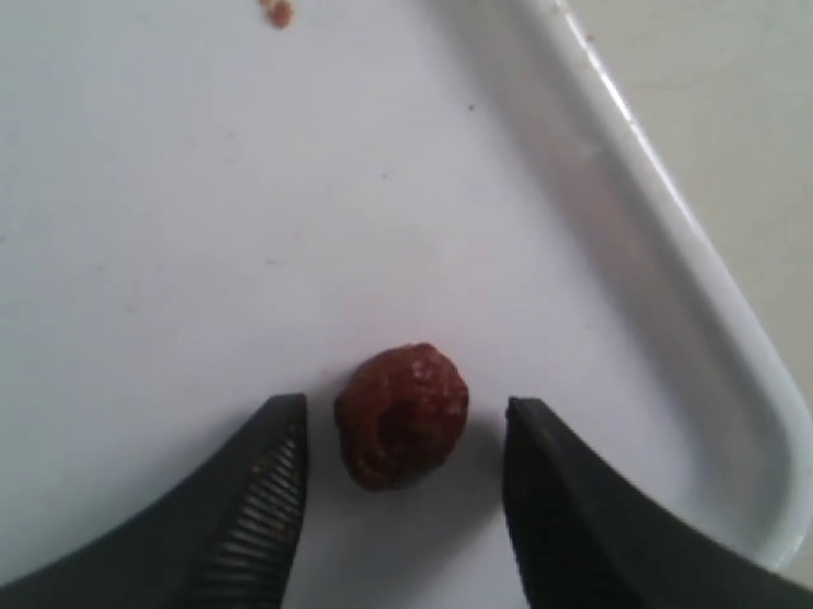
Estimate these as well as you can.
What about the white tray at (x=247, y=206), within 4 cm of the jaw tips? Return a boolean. false
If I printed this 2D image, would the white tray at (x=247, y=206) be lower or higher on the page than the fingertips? higher
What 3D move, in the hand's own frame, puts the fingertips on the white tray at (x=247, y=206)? 3.2 cm left, then 4.2 cm up, then 1.7 cm forward
